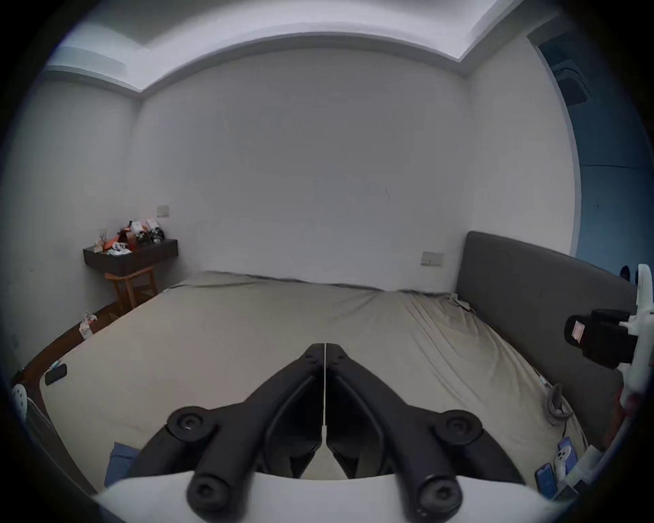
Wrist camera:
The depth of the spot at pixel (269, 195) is 119.9 cm.
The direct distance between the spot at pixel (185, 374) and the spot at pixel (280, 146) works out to 131.7 cm.
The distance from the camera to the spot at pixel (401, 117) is 101.4 cm.
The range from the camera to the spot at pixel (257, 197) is 120.6 cm.
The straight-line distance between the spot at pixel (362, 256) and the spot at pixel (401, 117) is 101.4 cm.
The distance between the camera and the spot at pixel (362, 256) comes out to 127.6 cm.
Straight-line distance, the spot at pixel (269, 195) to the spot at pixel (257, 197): 9.4 cm.
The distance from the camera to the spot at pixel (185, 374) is 44.5 cm.
